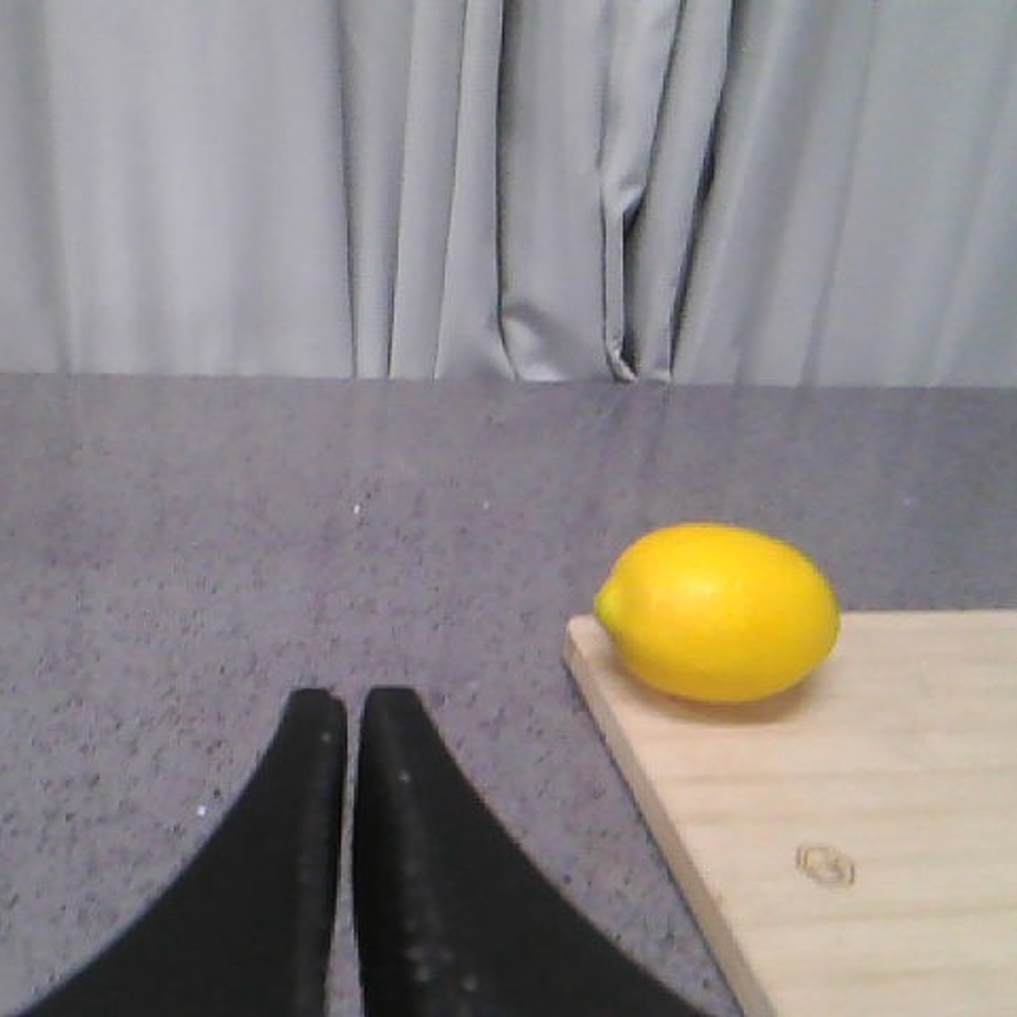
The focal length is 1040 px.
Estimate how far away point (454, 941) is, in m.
0.07
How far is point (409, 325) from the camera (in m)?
0.73
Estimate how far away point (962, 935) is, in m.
0.30
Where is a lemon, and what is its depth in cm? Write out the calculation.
Position in the image: (715, 613)
Edge pixels: (596, 613), (837, 613)
Size in pixels = 837 - 596 = 241 px
Actual size: about 8.4 cm
Distance from the camera = focal length * actual size / size in pixels = 1040 * 8.4 / 241 = 36.2 cm
